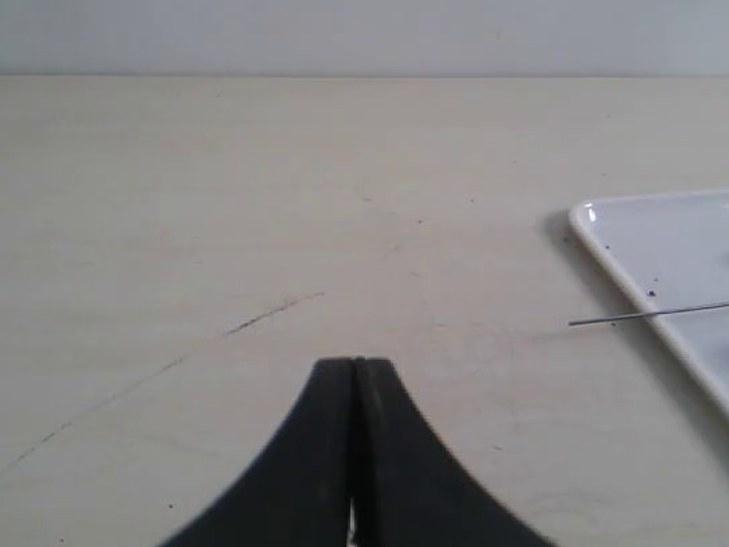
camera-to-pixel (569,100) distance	0.643 meters.
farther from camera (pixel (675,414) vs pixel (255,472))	Pixel (675,414).
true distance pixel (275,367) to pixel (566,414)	0.150 meters.
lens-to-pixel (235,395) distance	0.337 meters.
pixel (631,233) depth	0.466 meters.
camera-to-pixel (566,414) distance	0.341 meters.
